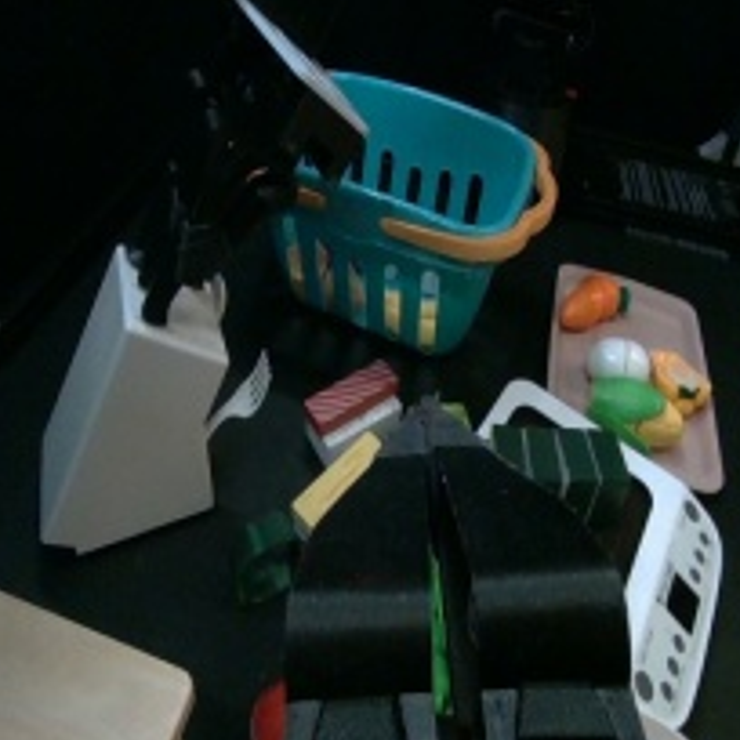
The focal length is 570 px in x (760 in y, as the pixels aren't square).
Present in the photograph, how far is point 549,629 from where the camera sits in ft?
0.211

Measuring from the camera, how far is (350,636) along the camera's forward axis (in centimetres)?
6.6

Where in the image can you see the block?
(132, 386)

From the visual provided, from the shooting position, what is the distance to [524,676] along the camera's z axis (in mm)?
65

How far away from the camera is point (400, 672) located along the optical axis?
0.215ft

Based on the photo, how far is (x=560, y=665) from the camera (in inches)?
2.54

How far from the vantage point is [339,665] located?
66 millimetres

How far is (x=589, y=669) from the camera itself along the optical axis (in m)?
0.065
